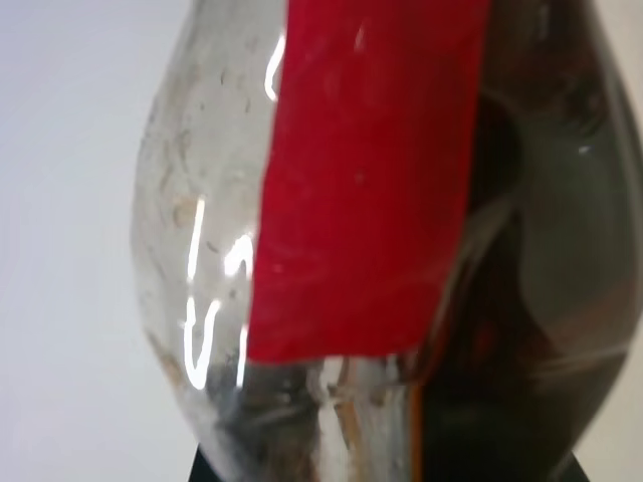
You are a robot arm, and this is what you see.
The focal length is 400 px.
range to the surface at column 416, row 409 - 70 millimetres.
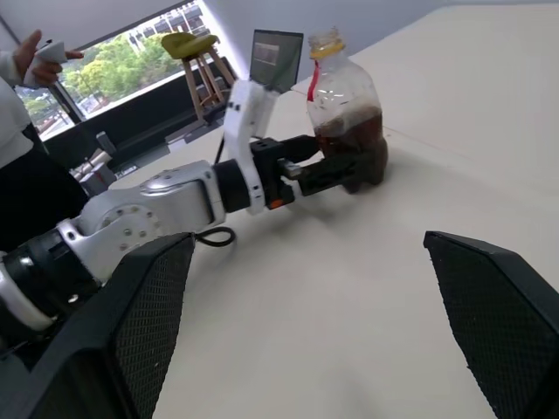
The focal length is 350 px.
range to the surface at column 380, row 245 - 295 millimetres.
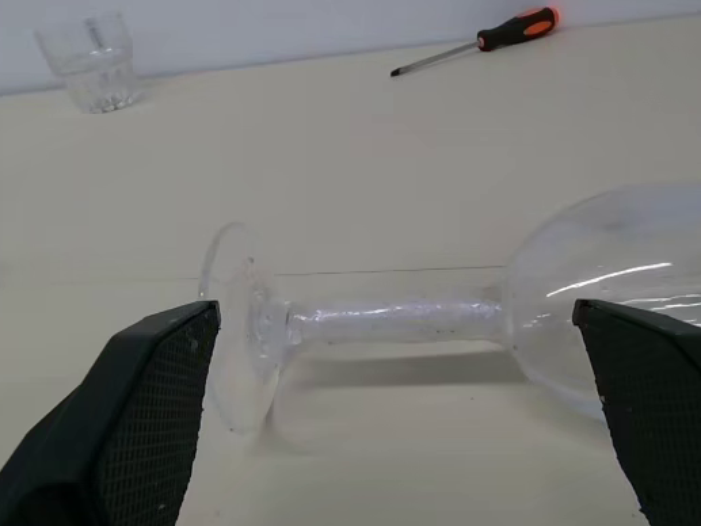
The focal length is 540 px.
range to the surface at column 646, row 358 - 80 millimetres.
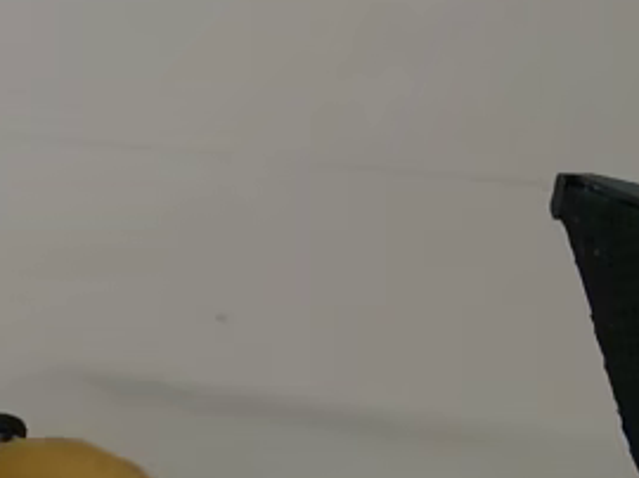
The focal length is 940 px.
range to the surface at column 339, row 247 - 317 millimetres.
